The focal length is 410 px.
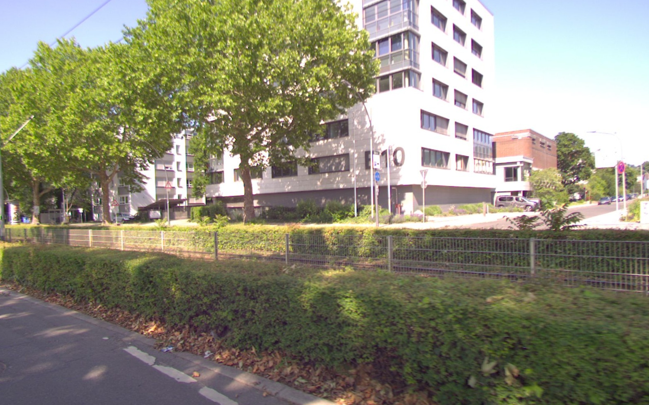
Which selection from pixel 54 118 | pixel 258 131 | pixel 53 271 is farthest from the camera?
pixel 54 118

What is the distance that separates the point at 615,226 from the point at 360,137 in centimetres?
3098

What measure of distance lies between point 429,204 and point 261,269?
102 feet

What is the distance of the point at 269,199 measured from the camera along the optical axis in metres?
47.6

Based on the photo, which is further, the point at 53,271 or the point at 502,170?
the point at 502,170

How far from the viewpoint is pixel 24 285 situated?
7.89 meters

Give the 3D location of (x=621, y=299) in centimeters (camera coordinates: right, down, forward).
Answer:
(431, 137, 612)

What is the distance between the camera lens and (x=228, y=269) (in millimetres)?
10478

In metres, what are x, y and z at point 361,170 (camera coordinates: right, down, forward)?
(3.41, -2.92, 38.71)

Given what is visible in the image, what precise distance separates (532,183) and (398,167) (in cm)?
3188

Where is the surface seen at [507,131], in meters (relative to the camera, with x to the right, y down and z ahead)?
(30.07, -11.30, 68.90)

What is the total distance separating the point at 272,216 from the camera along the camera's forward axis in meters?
35.9

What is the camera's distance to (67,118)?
37.7 metres

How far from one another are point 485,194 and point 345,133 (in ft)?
66.2

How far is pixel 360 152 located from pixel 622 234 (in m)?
31.3

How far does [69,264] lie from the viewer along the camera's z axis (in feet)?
20.7

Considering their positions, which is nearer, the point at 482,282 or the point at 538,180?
the point at 482,282

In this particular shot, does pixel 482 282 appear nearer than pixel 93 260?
No

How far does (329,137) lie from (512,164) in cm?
3014

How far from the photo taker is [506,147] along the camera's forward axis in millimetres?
63194

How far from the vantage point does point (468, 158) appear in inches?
1803

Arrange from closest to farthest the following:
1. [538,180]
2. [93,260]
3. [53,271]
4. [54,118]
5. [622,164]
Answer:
1. [93,260]
2. [53,271]
3. [622,164]
4. [54,118]
5. [538,180]

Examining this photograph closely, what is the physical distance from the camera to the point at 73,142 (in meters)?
42.5
